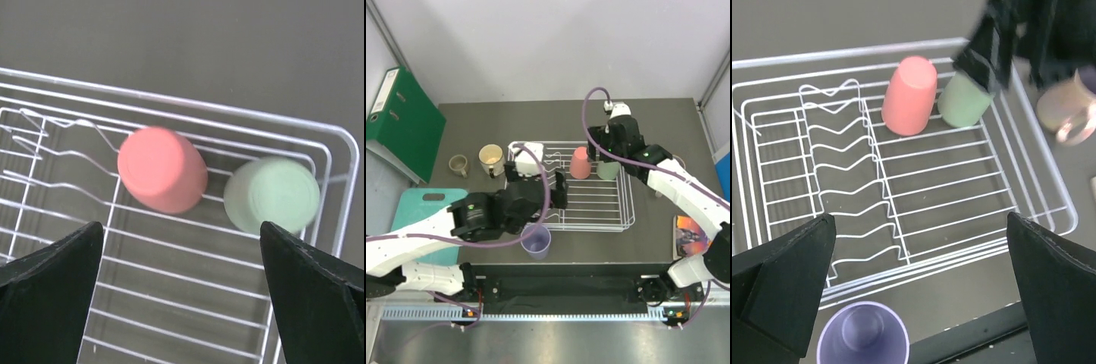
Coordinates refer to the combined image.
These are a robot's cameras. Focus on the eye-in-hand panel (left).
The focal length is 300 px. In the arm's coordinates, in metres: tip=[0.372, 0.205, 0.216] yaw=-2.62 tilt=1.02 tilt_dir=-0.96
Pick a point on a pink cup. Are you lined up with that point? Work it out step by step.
Pink cup: at (161, 170)
Going straight down, the gripper lands at: (207, 228)
Gap right in the picture ≈ -0.024 m
Gap up in the picture ≈ 0.042 m
Picture right, in the arm's axes = (cos(yaw), sin(yaw)) = (cos(-2.62), sin(-2.62)) = (-0.867, -0.498)
Picture up, in the arm's axes = (-sin(yaw), cos(yaw)) = (0.498, -0.867)
Move = gap right × picture right + gap up × picture up = -0.024 × (-0.867, -0.498) + 0.042 × (0.498, -0.867) = (0.042, -0.024) m
Goal = tip + move = (0.372, 0.205) + (0.042, -0.024) = (0.414, 0.181) m
Distance to move = √(0.042² + (-0.024)²) = 0.048 m
Lined up (within 0.02 m)? 0.048 ≥ 0.02, so no
